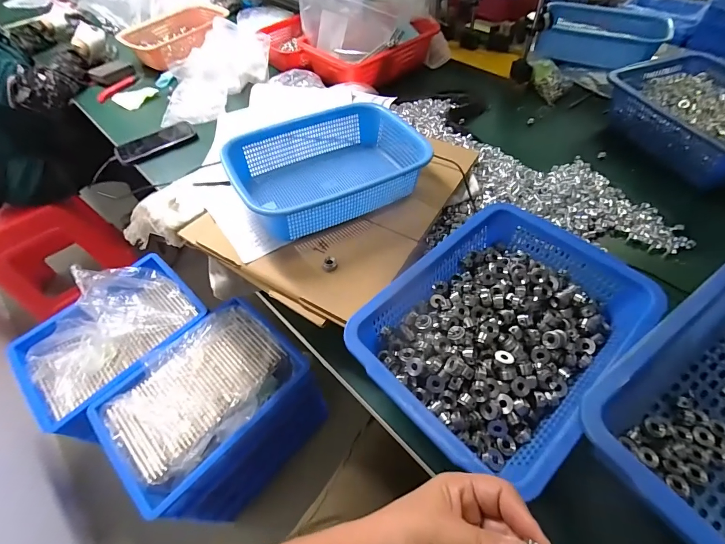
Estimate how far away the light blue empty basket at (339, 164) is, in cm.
55.6
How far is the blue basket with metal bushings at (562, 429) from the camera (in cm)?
42.2
